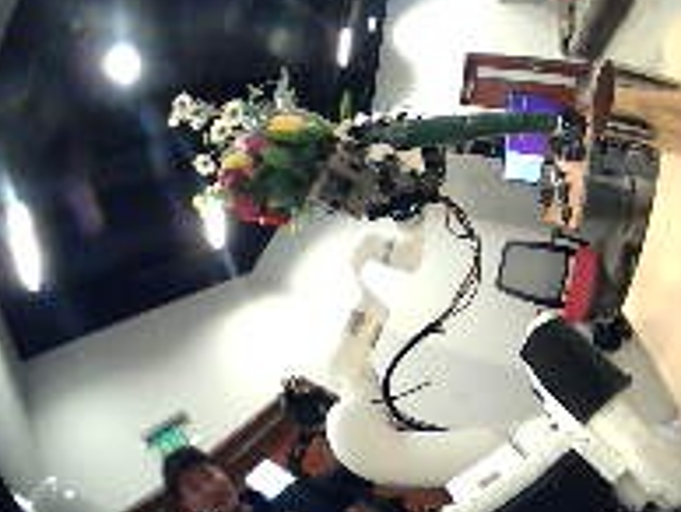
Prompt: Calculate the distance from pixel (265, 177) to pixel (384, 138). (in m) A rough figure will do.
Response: 0.17 metres

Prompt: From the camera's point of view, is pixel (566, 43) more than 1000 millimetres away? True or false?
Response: True

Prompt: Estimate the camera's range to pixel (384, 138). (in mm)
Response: 326 millimetres

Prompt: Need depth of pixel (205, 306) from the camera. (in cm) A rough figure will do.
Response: 257 centimetres

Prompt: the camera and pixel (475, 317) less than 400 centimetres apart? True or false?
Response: True

